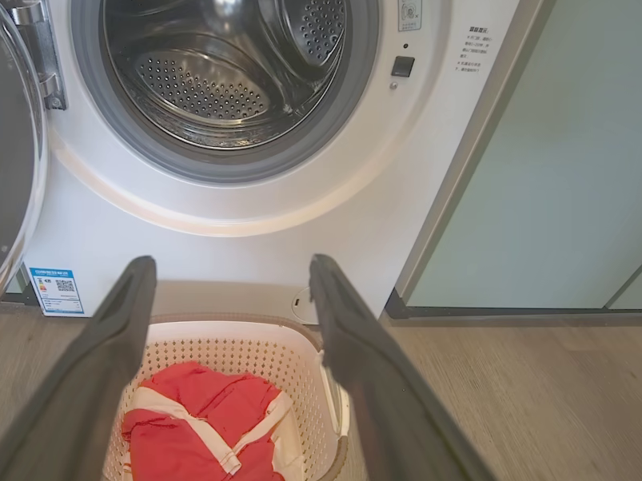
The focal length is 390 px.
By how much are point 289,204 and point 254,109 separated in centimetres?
15.3

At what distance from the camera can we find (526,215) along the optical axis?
0.66 meters

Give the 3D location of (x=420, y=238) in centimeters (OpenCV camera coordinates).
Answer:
(15.3, -0.4, 66.4)

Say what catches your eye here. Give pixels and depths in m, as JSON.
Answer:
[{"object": "drum", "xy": [214, 65], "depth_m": 0.432}]

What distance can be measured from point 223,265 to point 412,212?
29.4cm

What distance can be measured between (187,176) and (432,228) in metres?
0.38

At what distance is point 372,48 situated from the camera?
0.45 meters

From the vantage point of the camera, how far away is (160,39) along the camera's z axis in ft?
1.31

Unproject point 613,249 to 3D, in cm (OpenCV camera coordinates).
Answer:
(48.5, 1.4, 75.2)

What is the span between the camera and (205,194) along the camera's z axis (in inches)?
21.16

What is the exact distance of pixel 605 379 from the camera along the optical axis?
84.9 cm

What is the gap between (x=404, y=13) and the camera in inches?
17.26

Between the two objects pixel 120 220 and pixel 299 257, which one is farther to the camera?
pixel 299 257

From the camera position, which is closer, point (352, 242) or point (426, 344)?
point (352, 242)

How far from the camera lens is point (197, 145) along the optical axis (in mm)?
489

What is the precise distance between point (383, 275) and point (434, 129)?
0.855 ft

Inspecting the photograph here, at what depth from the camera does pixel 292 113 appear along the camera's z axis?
48.3 cm

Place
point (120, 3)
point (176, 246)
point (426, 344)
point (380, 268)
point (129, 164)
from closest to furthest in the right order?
point (120, 3) → point (129, 164) → point (176, 246) → point (380, 268) → point (426, 344)
